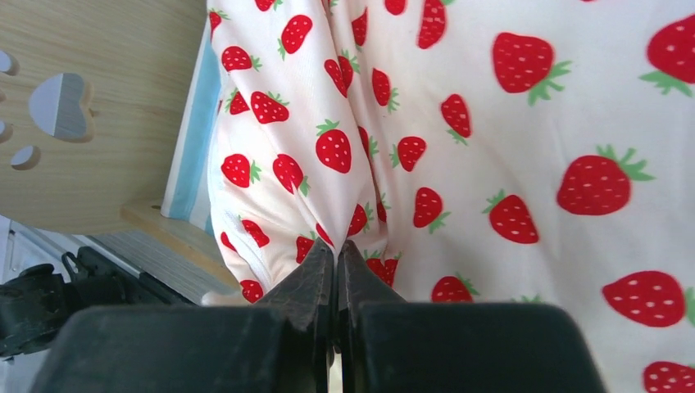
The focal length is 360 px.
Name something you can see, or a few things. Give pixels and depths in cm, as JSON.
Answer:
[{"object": "light-wood end board", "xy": [106, 49], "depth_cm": 25.4}, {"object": "bedding", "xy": [508, 123], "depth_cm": 11.6}]

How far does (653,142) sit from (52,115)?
1.051 ft

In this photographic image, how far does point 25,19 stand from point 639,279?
0.324 meters

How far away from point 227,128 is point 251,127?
0.015 m

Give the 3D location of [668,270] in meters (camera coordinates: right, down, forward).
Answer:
(0.087, 0.019, 0.094)

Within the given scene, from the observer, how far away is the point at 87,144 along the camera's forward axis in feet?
0.871

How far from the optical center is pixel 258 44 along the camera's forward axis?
16.3 cm

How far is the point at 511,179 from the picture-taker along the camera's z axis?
0.393ft

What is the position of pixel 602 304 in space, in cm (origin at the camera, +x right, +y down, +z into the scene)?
(7.7, 3.1, 10.4)

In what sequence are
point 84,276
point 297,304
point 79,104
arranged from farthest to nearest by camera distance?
point 84,276, point 79,104, point 297,304

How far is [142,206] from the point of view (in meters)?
0.318

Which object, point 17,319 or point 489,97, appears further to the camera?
point 17,319

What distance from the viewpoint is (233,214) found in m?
0.155

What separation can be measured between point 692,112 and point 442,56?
0.236 feet

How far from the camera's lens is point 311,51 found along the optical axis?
0.142 meters

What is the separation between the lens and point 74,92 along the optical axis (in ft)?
0.809

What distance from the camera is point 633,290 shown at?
9.9 cm

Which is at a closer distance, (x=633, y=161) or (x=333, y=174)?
(x=633, y=161)
